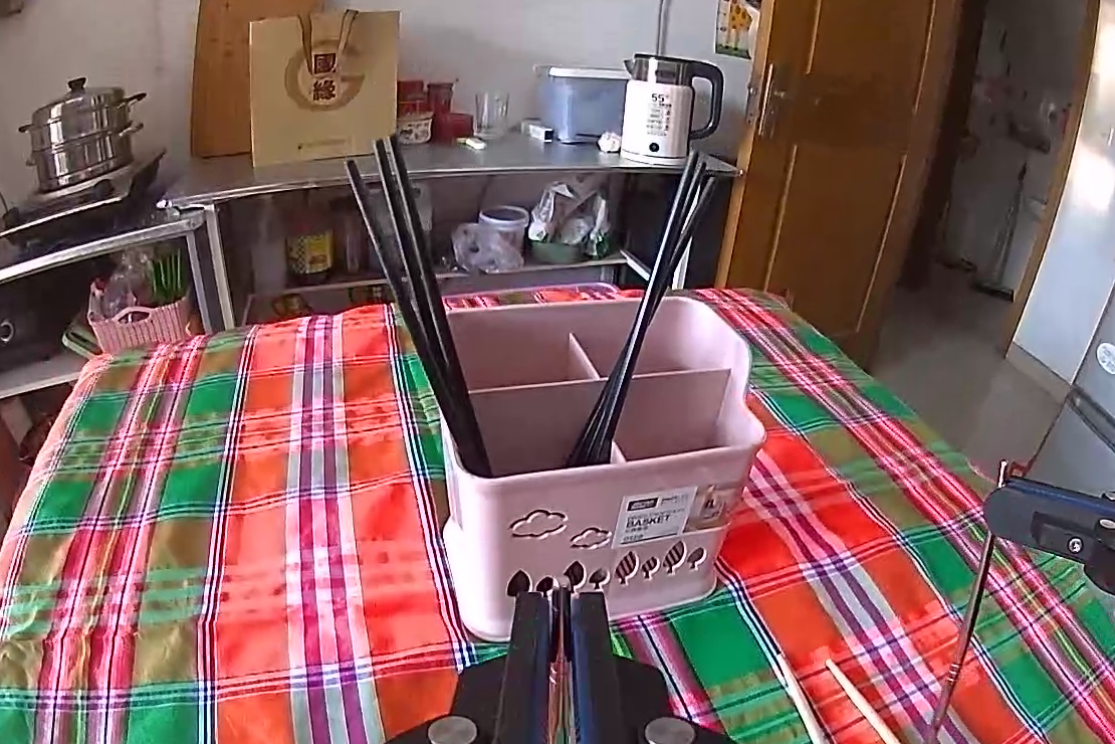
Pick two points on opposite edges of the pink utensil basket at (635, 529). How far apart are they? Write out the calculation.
Real span ≈ 14.3 cm
Opposite edges: (446, 475), (754, 459)
Apparent span = √((754 - 446)² + (475 - 459)²) = 308 px
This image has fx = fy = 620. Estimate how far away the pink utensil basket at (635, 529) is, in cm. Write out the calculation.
Distance = focal length × real span / apparent span = 620 × 14.3 / 308 = 28.8 cm
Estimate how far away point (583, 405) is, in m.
0.295
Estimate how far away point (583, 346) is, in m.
0.330
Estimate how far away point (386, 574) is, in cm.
33.6
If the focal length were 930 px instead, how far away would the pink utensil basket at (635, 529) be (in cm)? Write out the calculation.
Distance = focal length × real span / apparent span = 930 × 14.3 / 308 = 43.2 cm
